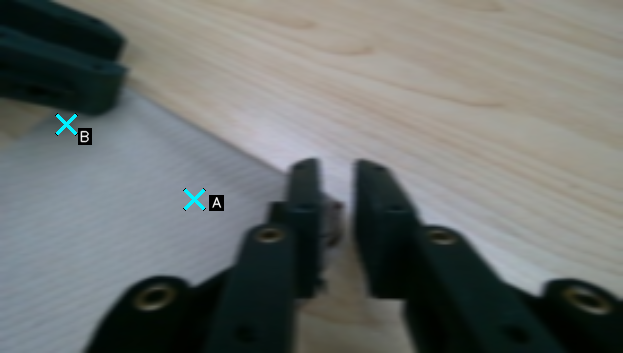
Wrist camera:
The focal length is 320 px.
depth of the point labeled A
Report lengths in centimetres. 12.2 cm
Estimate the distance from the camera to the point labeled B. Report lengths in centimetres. 13.8 cm
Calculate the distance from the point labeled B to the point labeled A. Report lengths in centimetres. 7.1 cm
